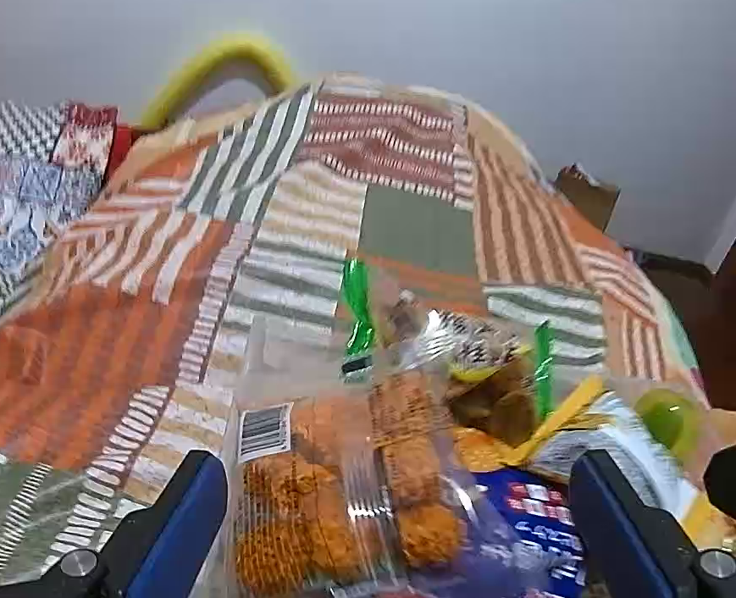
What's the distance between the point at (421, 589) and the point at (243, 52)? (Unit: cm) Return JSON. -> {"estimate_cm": 144.9}
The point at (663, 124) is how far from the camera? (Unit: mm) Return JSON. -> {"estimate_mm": 1630}
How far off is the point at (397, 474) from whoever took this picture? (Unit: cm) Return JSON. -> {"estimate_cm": 12.9}
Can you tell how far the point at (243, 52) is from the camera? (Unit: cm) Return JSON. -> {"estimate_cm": 130.1}
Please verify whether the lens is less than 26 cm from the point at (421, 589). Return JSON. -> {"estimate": true}
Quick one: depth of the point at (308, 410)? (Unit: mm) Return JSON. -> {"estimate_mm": 159}
